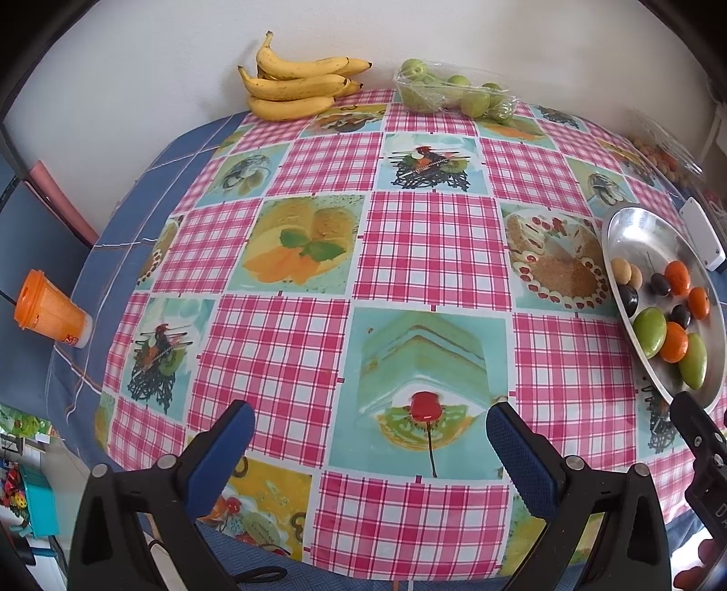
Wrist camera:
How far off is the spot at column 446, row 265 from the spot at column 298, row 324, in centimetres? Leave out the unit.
12.7
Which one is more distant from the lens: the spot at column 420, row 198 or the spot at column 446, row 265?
spot at column 420, row 198
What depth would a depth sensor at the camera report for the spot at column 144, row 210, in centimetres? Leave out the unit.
34.7
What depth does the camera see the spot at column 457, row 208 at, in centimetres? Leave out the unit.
24.1
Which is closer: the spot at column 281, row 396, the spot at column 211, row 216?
spot at column 281, row 396
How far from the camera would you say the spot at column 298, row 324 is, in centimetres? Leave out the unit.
21.2
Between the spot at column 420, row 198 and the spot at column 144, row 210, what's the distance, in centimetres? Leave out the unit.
46.6
